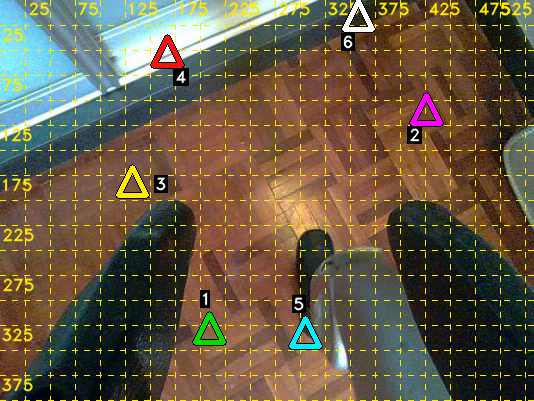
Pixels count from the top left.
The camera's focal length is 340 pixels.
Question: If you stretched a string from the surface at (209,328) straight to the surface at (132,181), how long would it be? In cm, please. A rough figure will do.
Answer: 30

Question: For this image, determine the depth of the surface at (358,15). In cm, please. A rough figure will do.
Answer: 64

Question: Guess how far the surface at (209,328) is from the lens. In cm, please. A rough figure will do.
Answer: 61

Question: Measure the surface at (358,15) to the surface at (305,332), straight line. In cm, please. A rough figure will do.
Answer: 61

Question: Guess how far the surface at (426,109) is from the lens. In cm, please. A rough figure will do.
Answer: 68

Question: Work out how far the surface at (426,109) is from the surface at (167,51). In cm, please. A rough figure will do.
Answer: 51

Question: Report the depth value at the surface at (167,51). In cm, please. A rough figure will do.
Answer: 55

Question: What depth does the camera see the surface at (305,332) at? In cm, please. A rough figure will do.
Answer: 63

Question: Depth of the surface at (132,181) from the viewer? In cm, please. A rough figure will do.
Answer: 62

